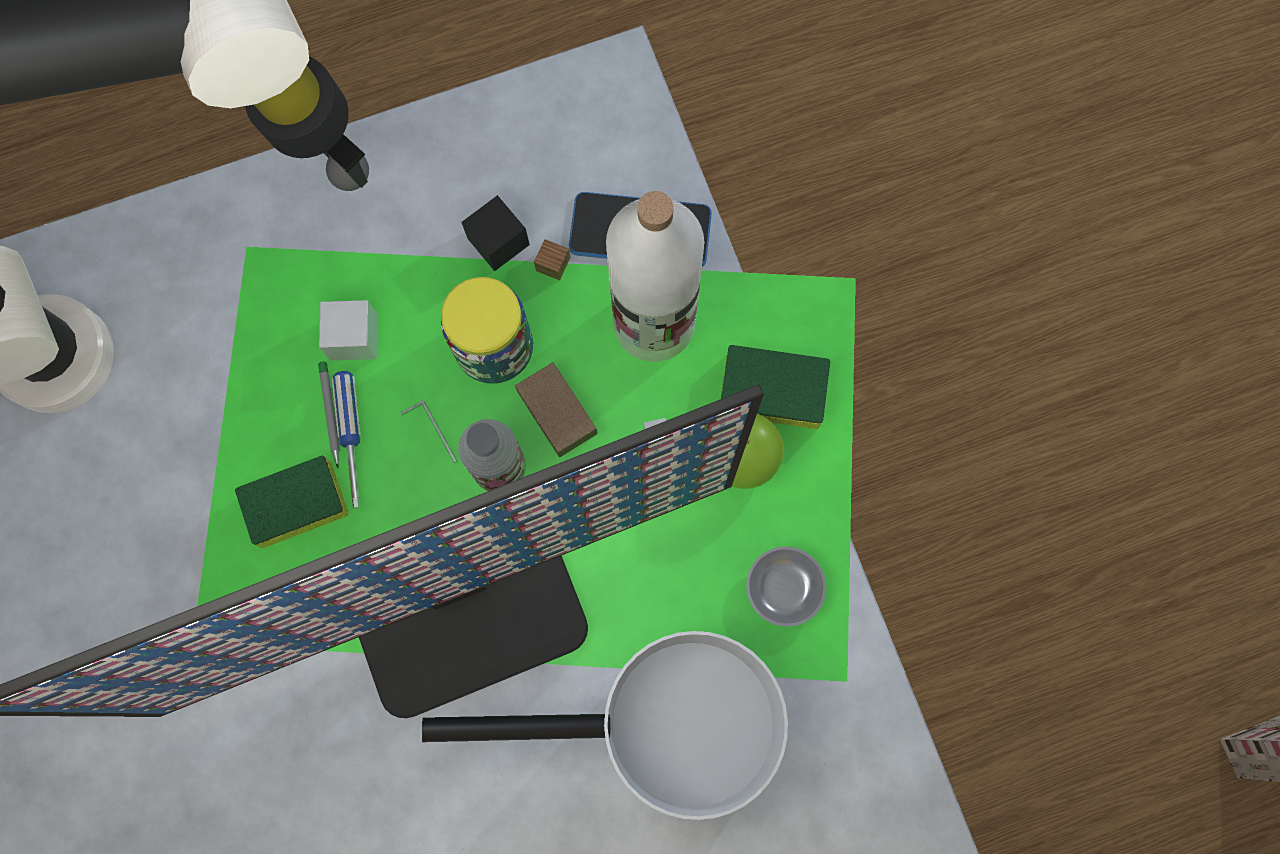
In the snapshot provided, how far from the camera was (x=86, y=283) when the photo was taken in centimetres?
136.9

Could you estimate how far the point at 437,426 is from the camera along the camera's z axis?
1.32m

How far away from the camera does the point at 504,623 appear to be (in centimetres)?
127.2

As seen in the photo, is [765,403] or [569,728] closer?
[569,728]

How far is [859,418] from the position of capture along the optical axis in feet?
7.16

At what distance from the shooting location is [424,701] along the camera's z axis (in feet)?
4.12

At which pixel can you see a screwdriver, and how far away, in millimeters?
[348, 425], 1308 millimeters

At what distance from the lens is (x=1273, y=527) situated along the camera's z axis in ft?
7.00

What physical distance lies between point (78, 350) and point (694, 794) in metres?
0.78

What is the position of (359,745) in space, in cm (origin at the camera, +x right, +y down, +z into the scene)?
(-28.0, 31.8, 125.6)

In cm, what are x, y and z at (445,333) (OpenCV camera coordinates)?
(-19.3, -9.3, 125.3)

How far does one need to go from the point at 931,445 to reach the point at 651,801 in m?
1.16

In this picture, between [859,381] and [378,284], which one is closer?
[378,284]

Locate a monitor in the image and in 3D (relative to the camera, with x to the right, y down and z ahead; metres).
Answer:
[413,583], at (-0.184, 0.127, 1.022)

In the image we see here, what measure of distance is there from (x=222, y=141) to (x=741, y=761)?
1.62 metres

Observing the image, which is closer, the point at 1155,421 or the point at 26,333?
the point at 26,333

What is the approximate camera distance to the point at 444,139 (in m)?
1.40

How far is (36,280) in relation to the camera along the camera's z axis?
4.495ft

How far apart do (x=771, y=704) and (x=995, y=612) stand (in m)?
0.98
